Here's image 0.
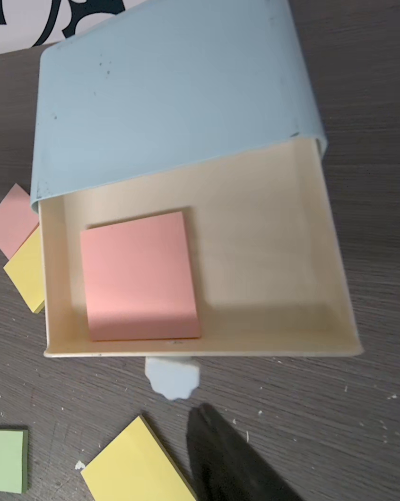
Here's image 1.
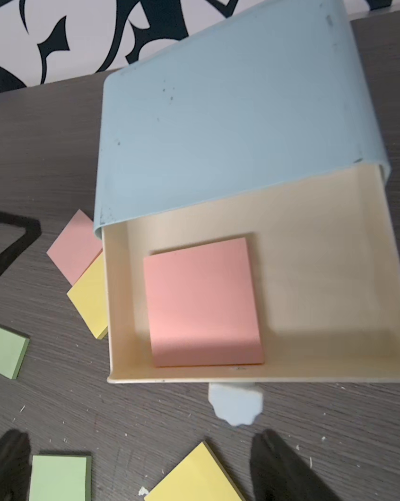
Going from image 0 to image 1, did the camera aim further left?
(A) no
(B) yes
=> (B) yes
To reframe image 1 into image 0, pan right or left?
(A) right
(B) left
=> (A) right
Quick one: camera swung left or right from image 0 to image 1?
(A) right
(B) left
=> (B) left
